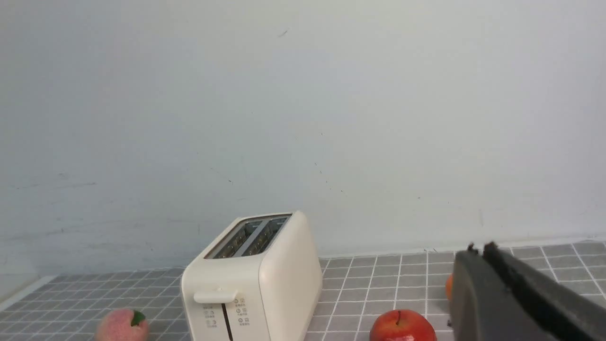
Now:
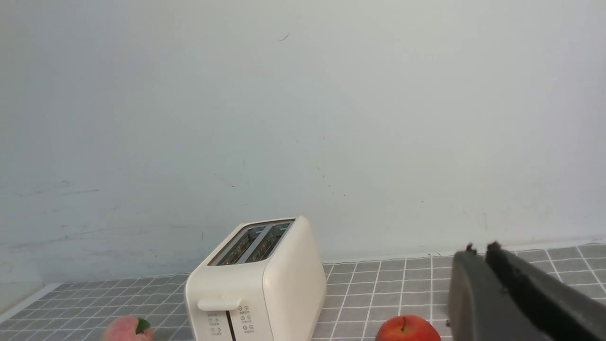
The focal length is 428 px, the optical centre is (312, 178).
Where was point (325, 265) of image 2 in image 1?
[321, 260]
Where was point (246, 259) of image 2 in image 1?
[242, 253]
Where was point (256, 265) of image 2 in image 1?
[252, 259]
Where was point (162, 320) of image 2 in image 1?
[158, 312]
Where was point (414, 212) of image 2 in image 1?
[410, 208]
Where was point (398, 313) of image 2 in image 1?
[393, 307]
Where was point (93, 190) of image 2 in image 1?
[89, 182]
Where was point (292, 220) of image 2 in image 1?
[289, 215]
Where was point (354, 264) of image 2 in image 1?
[350, 259]
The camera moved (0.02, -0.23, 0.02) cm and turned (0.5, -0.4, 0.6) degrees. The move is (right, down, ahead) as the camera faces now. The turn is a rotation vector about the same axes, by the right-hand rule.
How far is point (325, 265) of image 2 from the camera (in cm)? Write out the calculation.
Same point in image 1: (321, 260)
Lens distortion: small
Without the rotation = (321, 260) rotated by (-0.5, 0.4, -0.6) degrees = (325, 264)
Shift in y = 264 − 265 = -1 px, too small to triangulate
Depth by eye ≈ 89.4 cm
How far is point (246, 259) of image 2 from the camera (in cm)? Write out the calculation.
Same point in image 1: (242, 253)
Lens distortion: small
Without the rotation = (242, 253) rotated by (-0.5, 0.4, -0.6) degrees = (246, 257)
Shift in y = 257 − 259 = -2 px, too small to triangulate
Depth by eye ≈ 57.2 cm
